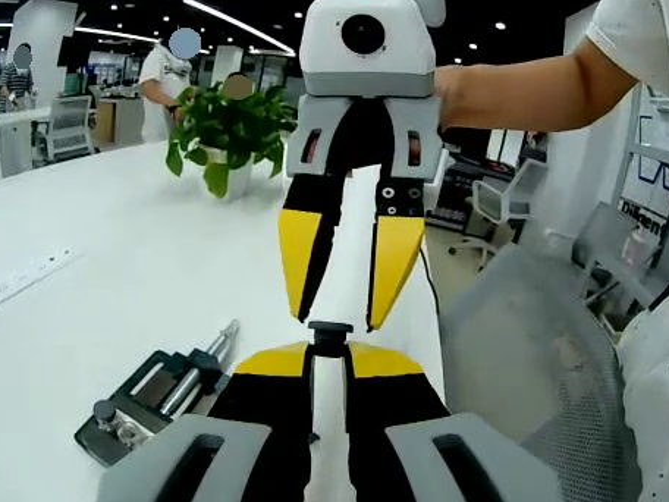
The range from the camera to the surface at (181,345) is 32.0 centimetres.
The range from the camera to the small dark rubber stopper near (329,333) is 12.4 centimetres.
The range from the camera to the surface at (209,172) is 66.7 centimetres.
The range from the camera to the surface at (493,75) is 22.4 centimetres.
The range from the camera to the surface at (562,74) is 21.5 centimetres.
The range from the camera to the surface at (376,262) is 12.6 centimetres.
